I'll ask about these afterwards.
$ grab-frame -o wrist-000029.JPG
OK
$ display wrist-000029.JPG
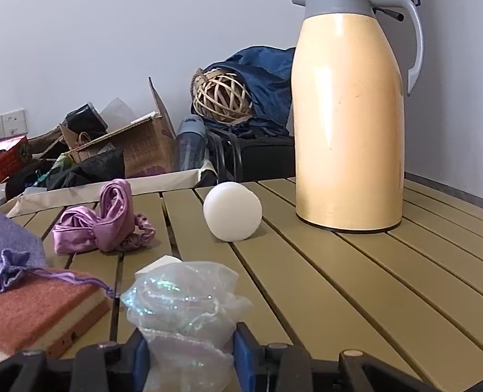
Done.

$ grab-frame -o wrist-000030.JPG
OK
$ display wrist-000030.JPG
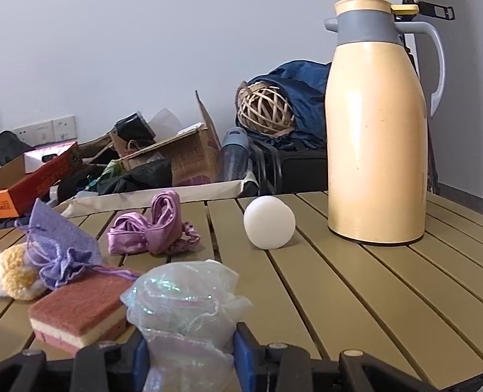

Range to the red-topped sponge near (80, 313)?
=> 9.0 inches
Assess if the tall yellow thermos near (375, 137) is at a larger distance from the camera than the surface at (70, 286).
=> yes
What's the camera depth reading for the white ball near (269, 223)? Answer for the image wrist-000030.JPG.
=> 16.2 inches
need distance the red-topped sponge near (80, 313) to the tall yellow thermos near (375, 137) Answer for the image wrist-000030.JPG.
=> 14.1 inches
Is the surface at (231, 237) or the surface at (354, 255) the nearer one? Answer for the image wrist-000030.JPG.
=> the surface at (354, 255)
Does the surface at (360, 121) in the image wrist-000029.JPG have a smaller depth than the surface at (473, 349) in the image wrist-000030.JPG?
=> no
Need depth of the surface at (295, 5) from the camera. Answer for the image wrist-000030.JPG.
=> 46.1 inches
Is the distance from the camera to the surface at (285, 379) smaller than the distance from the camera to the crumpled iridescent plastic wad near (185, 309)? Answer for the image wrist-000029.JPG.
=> yes
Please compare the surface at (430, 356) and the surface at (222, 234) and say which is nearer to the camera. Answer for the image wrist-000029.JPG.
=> the surface at (430, 356)
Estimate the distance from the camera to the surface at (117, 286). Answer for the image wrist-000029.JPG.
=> 11.5 inches
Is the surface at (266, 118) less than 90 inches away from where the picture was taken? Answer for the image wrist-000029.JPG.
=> yes
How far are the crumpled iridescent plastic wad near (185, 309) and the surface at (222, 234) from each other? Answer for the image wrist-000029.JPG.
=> 9.9 inches
